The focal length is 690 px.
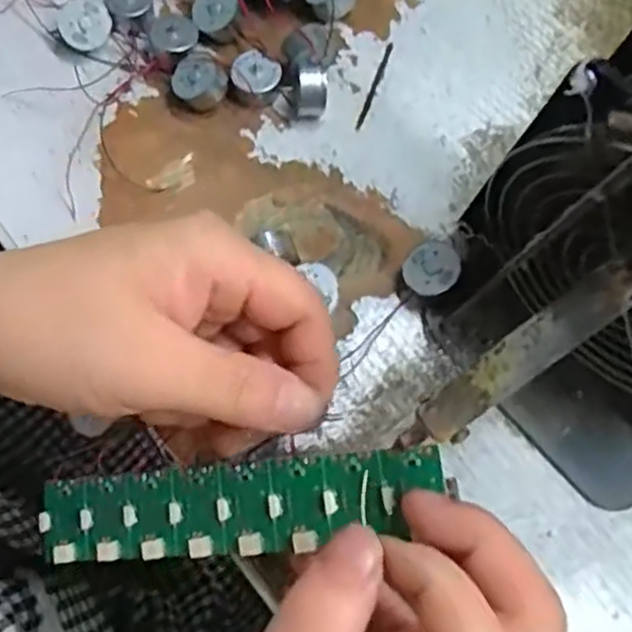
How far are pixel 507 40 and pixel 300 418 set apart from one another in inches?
9.22

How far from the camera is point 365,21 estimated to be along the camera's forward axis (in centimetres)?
34.0

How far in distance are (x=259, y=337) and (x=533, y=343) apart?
8.7 centimetres

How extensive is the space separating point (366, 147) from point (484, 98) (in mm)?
63

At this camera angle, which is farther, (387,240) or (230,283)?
(387,240)

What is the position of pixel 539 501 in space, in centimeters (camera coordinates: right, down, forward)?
(8.5, 7.1, 28.5)

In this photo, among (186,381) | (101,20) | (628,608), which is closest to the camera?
(186,381)

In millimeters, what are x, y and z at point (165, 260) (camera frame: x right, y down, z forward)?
(-44, -16, 198)

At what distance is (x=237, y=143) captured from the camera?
31.5cm

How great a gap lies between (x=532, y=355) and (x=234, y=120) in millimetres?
192

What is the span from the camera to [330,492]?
235 millimetres

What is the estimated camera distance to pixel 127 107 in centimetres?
31.3

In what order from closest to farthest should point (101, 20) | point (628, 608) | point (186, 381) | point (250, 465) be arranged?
point (186, 381) < point (250, 465) < point (628, 608) < point (101, 20)

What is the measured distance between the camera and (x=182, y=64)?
30.8cm

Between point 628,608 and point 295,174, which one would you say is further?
point 295,174

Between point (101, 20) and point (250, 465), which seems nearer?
point (250, 465)

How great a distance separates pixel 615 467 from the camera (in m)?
0.291

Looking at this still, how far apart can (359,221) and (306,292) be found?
108mm

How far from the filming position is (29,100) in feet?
0.986

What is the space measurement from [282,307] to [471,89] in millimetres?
183

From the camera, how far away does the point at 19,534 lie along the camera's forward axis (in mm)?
401

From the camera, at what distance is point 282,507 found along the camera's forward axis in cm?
24.0

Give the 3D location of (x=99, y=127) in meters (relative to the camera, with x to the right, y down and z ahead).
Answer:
(-0.100, -0.087, 0.304)
